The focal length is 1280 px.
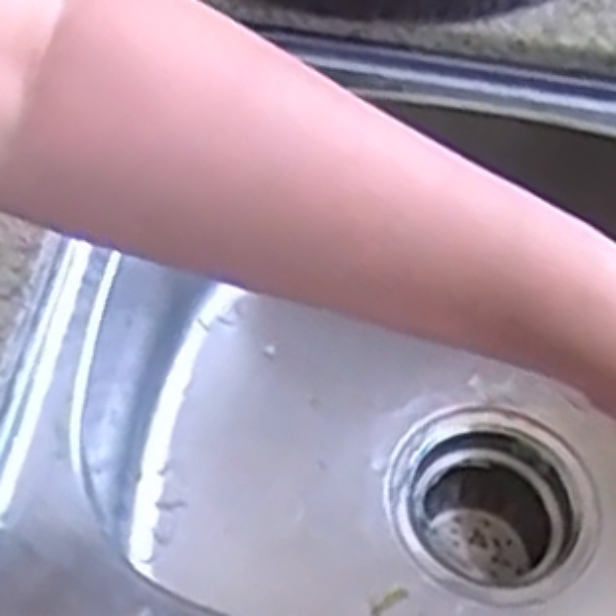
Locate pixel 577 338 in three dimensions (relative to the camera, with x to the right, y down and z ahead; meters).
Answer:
(0.081, 0.009, 0.395)

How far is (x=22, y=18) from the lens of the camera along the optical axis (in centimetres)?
34.6

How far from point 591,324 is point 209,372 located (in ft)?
1.306

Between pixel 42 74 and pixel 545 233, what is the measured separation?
0.515ft

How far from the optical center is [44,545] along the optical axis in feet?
1.774

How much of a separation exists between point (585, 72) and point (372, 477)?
0.825ft

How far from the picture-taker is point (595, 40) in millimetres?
677

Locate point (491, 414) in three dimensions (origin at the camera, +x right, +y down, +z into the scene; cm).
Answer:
(10.7, 6.1, 76.3)

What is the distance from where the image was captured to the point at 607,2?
693 mm

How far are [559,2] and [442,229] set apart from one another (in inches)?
13.99

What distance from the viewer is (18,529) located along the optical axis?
1.778ft

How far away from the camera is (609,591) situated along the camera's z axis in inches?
27.88

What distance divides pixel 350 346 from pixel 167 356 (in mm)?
107

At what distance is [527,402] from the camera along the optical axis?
0.760 metres

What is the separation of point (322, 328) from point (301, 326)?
0.013m

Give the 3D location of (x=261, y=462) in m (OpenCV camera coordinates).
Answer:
(-0.027, 0.085, 0.730)

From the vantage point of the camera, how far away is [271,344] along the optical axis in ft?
2.520

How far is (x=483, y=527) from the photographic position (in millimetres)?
816
